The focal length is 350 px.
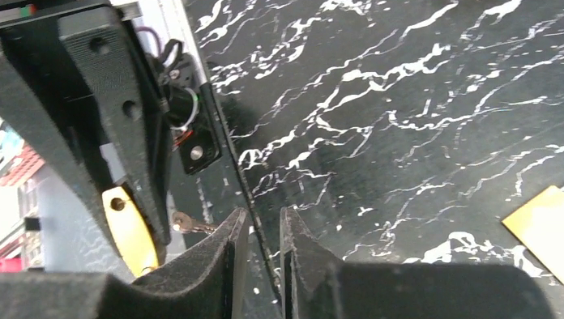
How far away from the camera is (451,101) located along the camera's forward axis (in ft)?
1.18

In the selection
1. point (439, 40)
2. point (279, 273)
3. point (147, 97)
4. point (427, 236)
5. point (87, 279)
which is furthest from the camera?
point (279, 273)

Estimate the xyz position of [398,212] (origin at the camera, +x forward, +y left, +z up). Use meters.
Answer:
(0.363, -0.121, -0.055)

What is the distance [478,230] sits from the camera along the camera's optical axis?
32.3cm

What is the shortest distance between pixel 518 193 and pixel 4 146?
2.915 feet

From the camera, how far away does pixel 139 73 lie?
0.569ft

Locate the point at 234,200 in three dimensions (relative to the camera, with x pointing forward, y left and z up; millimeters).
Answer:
(478, 65, -56)

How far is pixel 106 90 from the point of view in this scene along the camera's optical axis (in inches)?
6.38

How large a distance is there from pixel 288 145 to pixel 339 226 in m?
0.12

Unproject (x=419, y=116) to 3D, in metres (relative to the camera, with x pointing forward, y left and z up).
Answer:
(0.372, -0.145, 0.045)

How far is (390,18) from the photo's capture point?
1.347 feet

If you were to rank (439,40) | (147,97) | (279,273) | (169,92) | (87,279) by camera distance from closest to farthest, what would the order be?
(87,279), (147,97), (439,40), (279,273), (169,92)

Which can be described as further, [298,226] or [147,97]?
[147,97]

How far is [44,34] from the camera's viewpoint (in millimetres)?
150

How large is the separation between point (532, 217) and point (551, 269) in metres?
0.04

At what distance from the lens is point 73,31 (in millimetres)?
143

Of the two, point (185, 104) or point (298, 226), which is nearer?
point (298, 226)

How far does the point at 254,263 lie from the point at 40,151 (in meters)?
0.32

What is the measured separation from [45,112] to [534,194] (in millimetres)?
366

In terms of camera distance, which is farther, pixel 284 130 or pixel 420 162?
pixel 284 130

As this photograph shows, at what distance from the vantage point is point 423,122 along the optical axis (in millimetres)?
368

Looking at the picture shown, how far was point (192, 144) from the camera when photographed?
0.53 meters

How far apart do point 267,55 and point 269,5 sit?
7.8 cm
